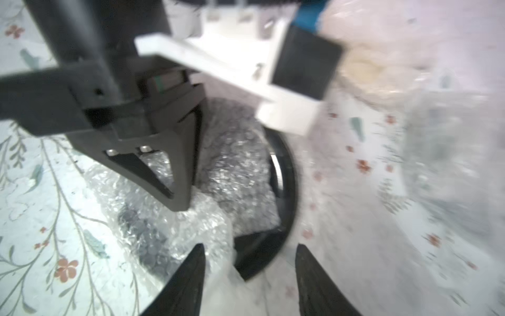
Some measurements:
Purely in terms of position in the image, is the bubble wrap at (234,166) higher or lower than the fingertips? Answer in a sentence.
In the image, the bubble wrap at (234,166) appears higher than the fingertips.

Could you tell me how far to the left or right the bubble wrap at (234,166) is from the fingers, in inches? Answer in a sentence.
Lining my fingers up with the bubble wrap at (234,166) takes a sideways move of 0.7 in left.

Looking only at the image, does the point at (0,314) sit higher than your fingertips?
No.

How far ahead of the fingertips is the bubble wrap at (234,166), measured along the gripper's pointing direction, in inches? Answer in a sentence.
Along where the gripper points, the separation between its tips and the bubble wrap at (234,166) is 3.7 in.

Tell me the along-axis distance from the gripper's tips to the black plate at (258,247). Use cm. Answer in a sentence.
The forward distance from the fingertips along the approach axis to the black plate at (258,247) is 4.9 cm.

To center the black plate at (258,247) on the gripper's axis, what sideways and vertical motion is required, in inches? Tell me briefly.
Move the gripper 0.3 in right and 2.3 in down.

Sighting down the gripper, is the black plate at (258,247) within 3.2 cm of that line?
no

